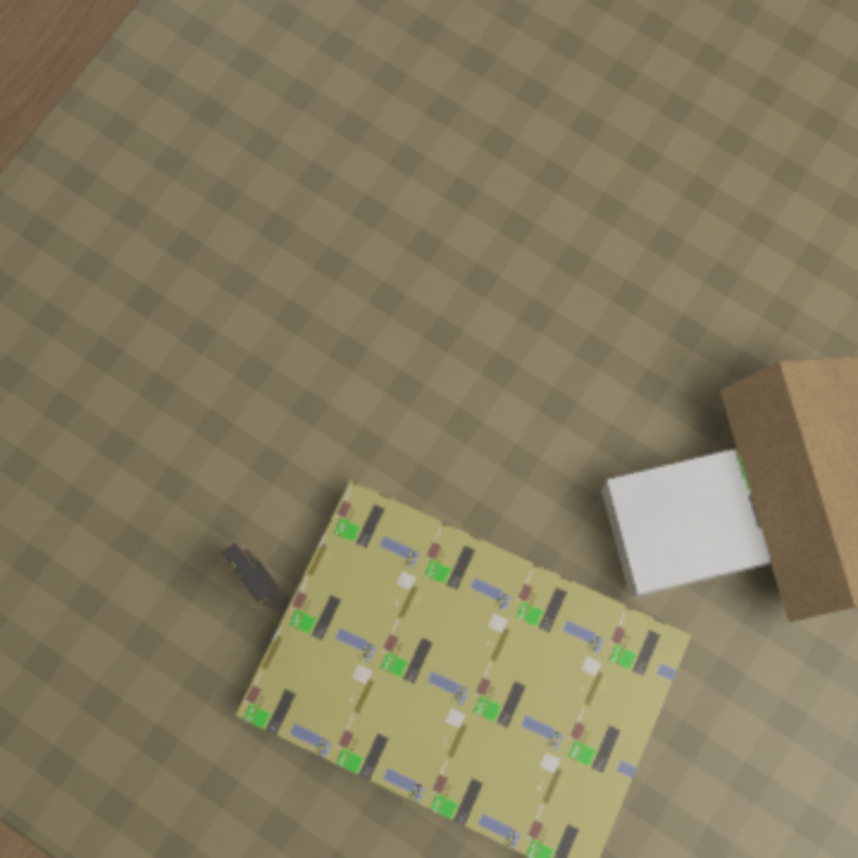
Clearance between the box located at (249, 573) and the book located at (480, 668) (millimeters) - 5 mm
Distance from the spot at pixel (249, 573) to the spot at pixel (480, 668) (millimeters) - 145 mm
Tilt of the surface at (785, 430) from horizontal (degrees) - 56 degrees
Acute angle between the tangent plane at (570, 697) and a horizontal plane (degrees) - 0 degrees
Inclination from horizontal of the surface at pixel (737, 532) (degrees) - 0 degrees
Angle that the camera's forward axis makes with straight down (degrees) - 13 degrees
